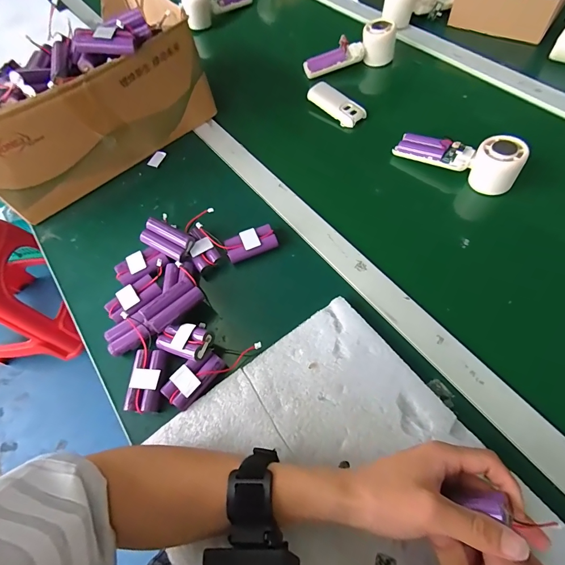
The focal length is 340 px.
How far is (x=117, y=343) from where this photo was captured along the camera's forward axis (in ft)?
1.28

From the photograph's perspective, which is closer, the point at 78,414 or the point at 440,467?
the point at 440,467

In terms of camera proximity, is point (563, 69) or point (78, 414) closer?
point (563, 69)

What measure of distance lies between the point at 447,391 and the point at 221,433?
233 mm

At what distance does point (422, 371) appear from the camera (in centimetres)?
35.6

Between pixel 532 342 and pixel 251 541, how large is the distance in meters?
0.46

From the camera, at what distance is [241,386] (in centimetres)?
36.0

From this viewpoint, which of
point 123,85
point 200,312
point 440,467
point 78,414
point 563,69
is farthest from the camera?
point 78,414

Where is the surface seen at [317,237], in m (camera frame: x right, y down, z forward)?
(0.047, -0.059, 0.451)

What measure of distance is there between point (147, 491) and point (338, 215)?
539mm

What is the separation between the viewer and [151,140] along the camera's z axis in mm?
540

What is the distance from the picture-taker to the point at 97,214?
0.51 metres

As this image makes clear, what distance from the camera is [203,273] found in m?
0.45

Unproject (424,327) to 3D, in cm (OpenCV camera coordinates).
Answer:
(15.8, 5.0, 38.0)

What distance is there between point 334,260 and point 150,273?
238 millimetres

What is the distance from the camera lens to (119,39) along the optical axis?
1.344 feet

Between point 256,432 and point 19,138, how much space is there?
45.0 cm

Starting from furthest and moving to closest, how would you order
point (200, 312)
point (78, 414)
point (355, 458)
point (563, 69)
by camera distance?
point (78, 414), point (563, 69), point (200, 312), point (355, 458)

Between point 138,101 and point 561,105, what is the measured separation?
24.76 inches

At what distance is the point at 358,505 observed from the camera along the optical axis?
0.793ft

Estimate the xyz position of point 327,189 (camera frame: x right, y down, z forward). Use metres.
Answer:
(0.085, -0.178, 0.651)

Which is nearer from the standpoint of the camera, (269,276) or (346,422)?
(346,422)

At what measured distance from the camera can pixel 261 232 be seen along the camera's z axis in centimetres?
44.6
